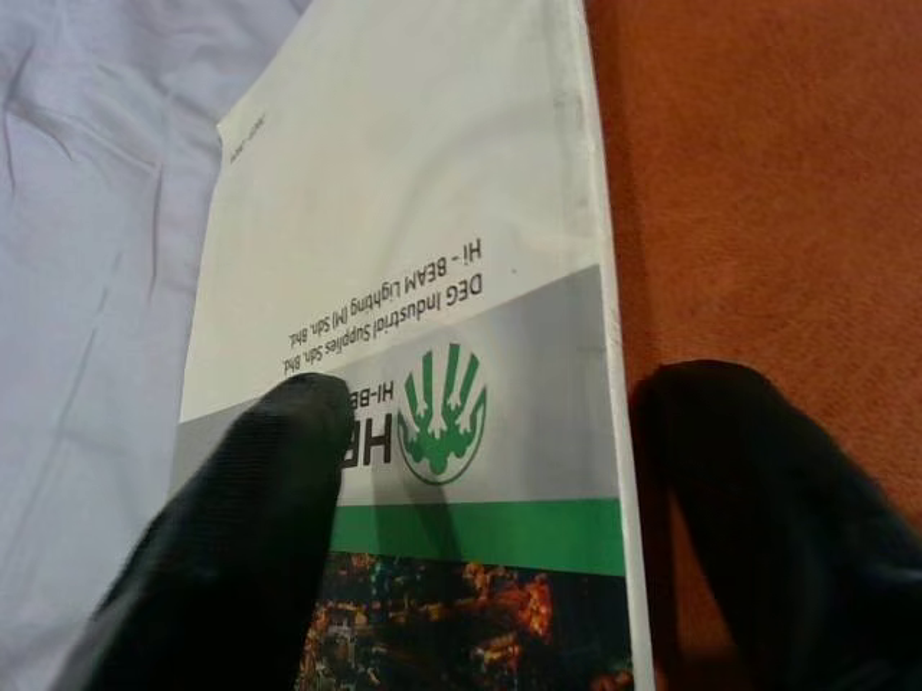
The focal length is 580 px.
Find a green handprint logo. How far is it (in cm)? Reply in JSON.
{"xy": [442, 402], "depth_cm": 11.1}
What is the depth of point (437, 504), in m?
0.107
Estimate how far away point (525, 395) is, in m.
0.098
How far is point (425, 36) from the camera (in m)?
0.139
